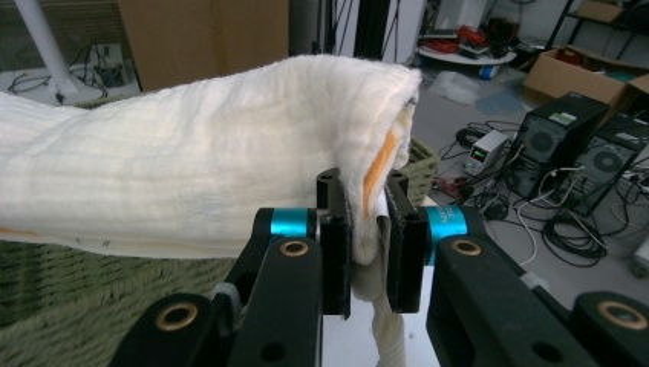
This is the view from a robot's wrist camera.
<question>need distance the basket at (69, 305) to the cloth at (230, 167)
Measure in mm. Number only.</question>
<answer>121</answer>
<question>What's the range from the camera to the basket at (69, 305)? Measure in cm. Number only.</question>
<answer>17.1</answer>
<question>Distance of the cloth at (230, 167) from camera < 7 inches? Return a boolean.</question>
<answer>true</answer>
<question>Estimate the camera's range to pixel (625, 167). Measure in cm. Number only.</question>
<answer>121.4</answer>
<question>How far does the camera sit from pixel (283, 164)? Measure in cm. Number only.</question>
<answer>13.7</answer>
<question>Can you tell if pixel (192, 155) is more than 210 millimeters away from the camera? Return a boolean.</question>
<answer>false</answer>
